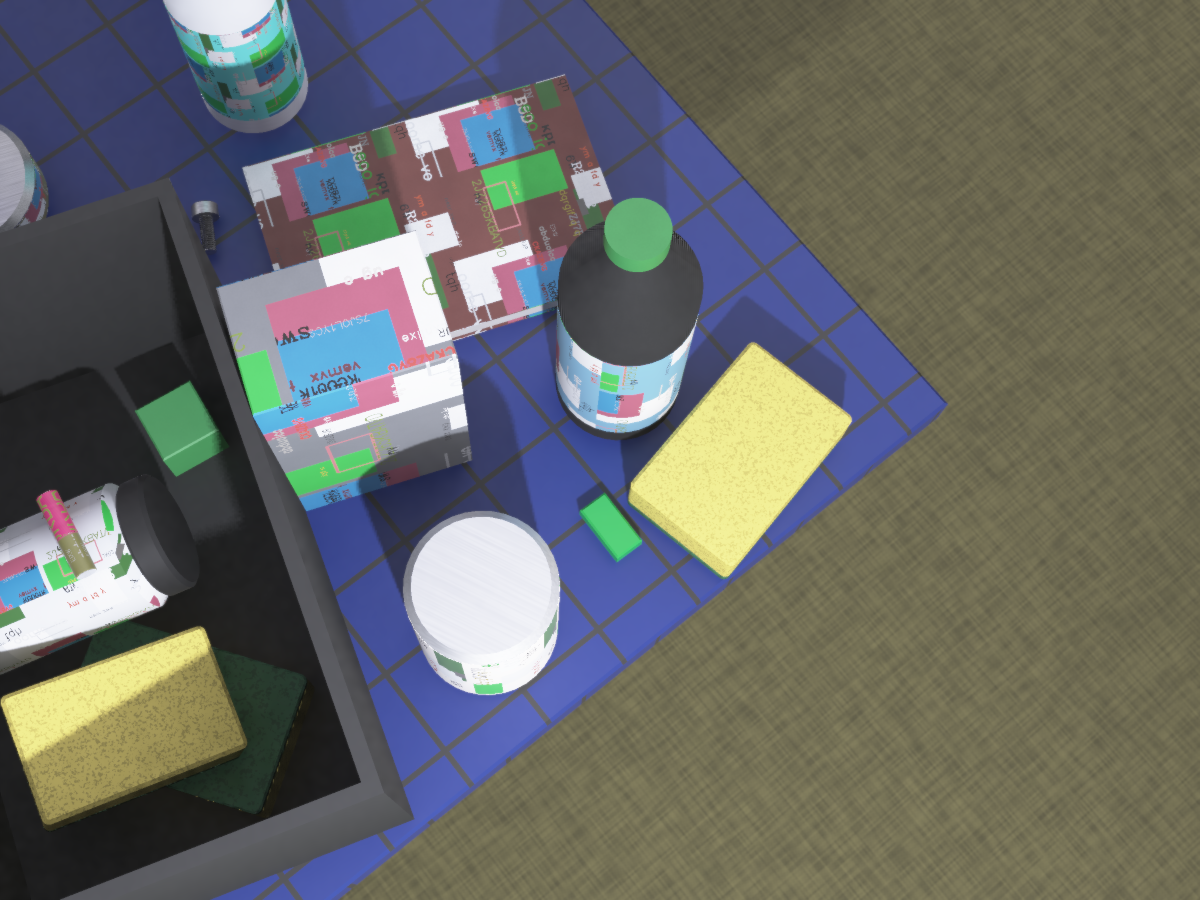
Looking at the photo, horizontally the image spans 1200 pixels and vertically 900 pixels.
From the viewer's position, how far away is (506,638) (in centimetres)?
75.3

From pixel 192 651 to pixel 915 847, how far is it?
105.9cm

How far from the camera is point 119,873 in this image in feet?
2.690

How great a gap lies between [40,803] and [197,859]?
11.7cm

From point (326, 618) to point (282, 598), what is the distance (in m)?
0.155

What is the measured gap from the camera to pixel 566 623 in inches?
34.15

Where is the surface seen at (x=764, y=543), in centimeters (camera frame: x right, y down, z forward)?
(9.0, 5.1, 88.4)

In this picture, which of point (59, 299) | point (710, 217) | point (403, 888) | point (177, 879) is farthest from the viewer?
point (403, 888)

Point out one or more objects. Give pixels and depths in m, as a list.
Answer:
- sponge [738, 460]: 0.858 m
- jar [124, 579]: 0.773 m

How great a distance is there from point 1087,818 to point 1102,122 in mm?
800

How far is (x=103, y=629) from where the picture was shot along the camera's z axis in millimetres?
797

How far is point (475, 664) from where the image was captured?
2.473ft

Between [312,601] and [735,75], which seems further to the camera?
[735,75]

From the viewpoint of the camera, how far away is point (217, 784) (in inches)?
31.56

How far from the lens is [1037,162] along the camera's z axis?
6.146 feet

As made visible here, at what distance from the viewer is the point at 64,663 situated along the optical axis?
2.786 ft

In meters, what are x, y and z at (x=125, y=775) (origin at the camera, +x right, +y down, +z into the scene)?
(-0.220, 0.151, 0.751)

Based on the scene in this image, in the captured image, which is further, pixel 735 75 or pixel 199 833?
pixel 735 75
